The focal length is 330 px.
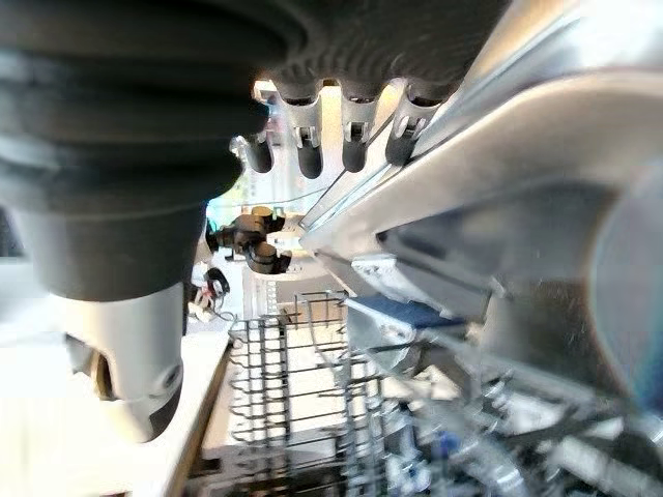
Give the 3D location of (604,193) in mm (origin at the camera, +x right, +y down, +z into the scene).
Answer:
(90, -22, 102)

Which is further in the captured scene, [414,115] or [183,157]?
[414,115]

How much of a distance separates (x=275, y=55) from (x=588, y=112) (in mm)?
76

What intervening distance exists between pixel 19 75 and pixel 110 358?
0.059 m

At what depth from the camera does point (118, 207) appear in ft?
0.168

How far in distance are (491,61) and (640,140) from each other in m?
0.045

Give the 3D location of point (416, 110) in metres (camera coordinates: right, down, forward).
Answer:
(0.032, -0.048, 0.103)

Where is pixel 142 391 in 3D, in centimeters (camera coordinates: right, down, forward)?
(-4.5, 3.3, 8.6)

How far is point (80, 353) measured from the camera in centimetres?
7.7

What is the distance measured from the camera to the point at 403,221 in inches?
7.31

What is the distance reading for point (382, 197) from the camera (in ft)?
0.558

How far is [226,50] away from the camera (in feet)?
0.162

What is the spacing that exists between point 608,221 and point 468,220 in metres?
0.051

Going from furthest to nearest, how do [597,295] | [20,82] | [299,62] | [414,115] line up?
1. [597,295]
2. [414,115]
3. [299,62]
4. [20,82]

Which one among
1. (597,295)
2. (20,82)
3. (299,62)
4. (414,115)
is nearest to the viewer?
(20,82)

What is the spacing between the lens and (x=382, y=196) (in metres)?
0.169

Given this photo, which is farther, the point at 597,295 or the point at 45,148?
the point at 597,295

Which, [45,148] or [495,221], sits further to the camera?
[495,221]

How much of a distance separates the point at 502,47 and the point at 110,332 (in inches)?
5.29

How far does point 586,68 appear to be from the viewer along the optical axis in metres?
0.071

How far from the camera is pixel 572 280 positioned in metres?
0.157

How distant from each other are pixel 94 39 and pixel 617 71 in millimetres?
95

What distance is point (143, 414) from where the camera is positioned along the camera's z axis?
0.298ft
